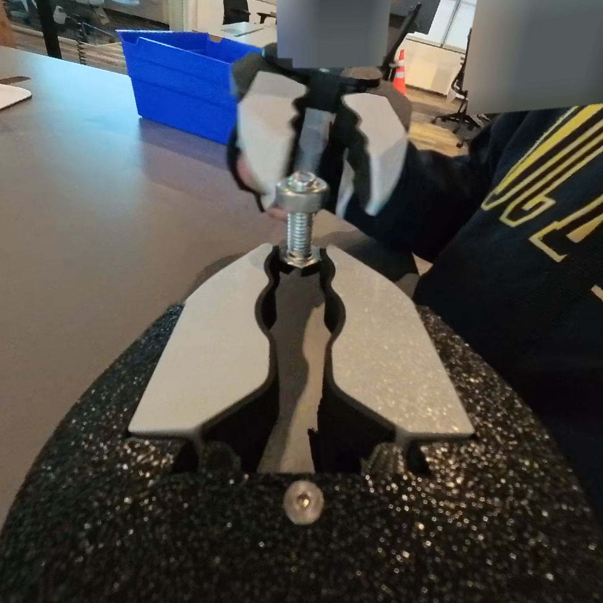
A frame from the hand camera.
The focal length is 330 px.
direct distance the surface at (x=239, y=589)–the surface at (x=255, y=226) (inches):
11.9
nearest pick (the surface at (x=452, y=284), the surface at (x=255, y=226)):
surface at (x=452, y=284)
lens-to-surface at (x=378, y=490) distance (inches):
2.1
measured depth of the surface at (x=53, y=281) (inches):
8.7
